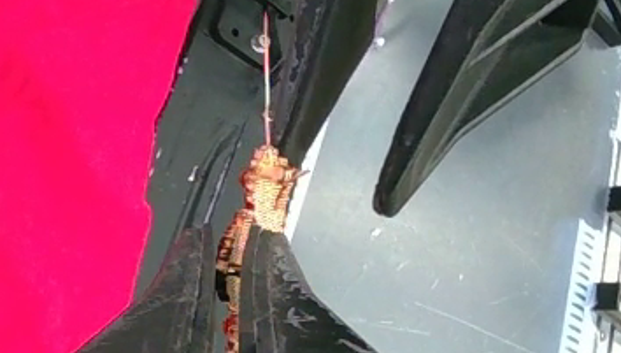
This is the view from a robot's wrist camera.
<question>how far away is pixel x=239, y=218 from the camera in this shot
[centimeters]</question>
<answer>15.0 cm from the camera.</answer>
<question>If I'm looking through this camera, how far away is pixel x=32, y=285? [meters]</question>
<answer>About 0.421 m from the camera.</answer>
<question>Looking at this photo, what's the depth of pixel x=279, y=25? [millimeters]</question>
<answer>I'd say 562 mm.</answer>
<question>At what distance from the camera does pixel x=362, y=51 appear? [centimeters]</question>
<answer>The camera is 19.6 cm from pixel x=362, y=51.</answer>
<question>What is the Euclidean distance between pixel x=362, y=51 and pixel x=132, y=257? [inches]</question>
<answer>About 12.0 in apart.</answer>
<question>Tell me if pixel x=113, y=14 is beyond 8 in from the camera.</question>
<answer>Yes</answer>
